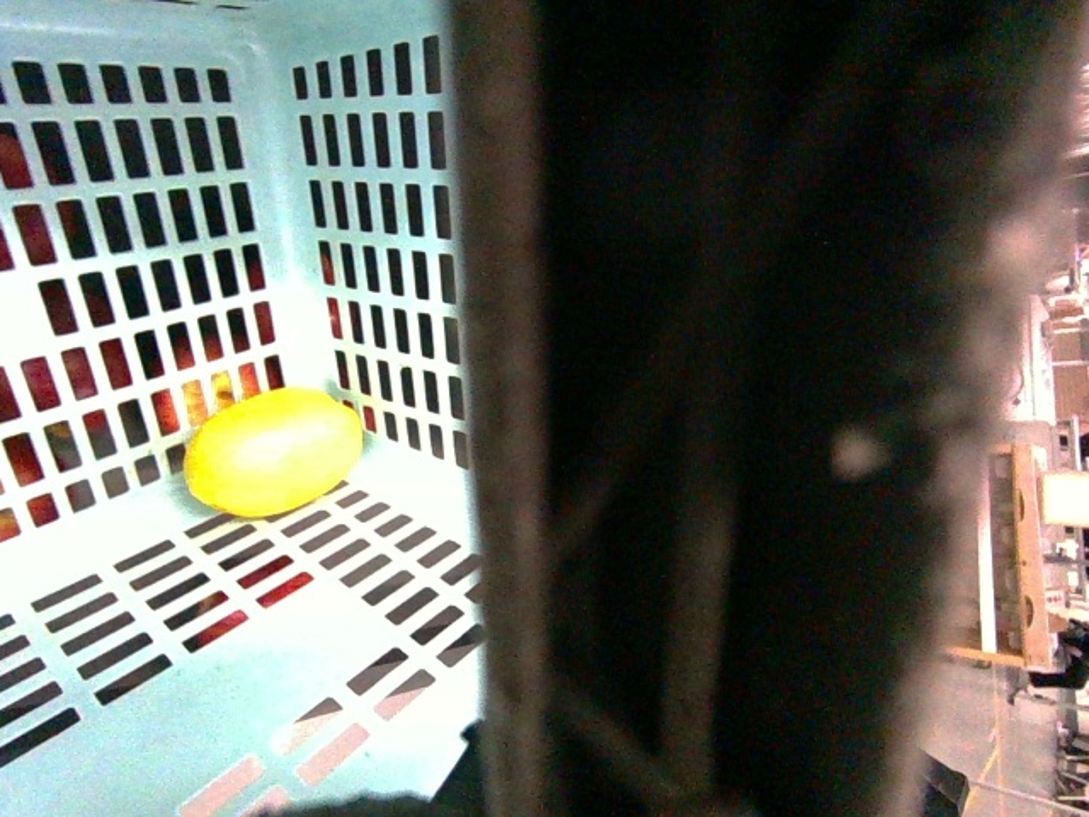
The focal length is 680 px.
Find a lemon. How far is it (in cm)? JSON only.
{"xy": [274, 453], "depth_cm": 31.4}
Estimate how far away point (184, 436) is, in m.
0.319
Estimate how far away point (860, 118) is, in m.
0.071
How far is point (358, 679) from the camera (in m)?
0.241
